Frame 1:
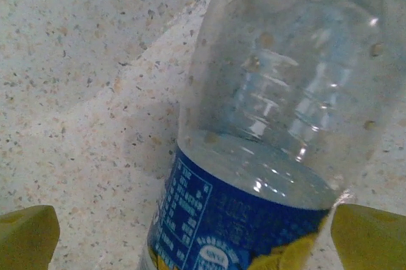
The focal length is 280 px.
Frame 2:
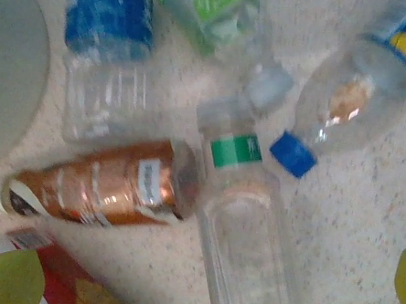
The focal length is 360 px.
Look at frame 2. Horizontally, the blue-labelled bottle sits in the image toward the right.
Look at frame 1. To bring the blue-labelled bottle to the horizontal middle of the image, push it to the left.
